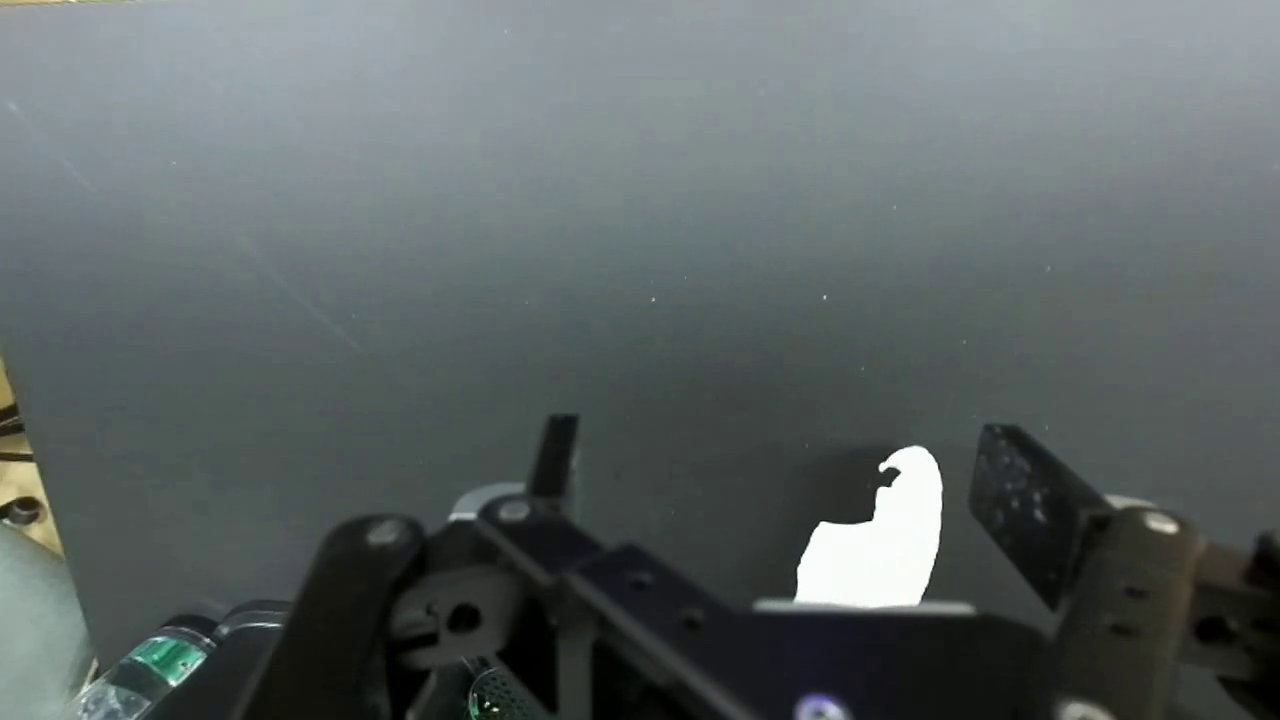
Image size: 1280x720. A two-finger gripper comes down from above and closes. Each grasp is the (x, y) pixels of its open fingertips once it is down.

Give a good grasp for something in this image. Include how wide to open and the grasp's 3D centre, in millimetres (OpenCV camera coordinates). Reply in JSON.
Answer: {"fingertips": [[837, 514], [955, 563]], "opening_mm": 87, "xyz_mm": [172, 120, 502]}

